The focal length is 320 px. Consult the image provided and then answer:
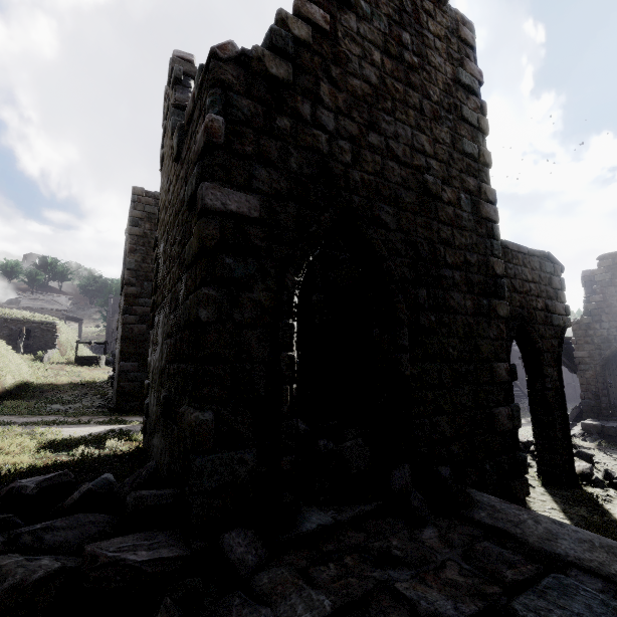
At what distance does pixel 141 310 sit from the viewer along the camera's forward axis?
14724mm

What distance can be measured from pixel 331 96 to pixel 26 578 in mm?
6211

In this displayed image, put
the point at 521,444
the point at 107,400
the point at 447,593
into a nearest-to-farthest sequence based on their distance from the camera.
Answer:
the point at 447,593, the point at 521,444, the point at 107,400

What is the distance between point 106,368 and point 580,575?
29.5m

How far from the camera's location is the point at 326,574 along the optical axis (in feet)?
9.60

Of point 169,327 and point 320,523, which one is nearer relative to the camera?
point 320,523

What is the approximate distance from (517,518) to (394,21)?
26.9 feet

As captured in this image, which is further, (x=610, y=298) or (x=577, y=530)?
(x=610, y=298)

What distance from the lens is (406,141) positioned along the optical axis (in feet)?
18.6

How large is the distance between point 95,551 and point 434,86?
8.53 m

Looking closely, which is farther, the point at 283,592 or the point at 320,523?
the point at 320,523

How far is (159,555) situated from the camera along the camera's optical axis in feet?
9.20

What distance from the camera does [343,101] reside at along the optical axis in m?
4.99

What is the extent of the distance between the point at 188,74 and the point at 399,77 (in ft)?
17.7

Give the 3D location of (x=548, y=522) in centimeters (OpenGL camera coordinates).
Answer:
(279, -248, -372)

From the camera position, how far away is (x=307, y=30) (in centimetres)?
476

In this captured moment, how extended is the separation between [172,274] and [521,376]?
47.2 m

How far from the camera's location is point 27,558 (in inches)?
101

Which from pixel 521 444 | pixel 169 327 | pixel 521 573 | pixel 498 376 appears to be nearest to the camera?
pixel 521 573

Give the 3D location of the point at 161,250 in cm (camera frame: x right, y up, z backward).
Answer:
(-342, 134, -748)

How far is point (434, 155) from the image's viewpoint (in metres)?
6.04

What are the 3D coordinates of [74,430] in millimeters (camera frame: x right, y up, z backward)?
(-6457, -3373, -8890)

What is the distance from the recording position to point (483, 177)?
270 inches
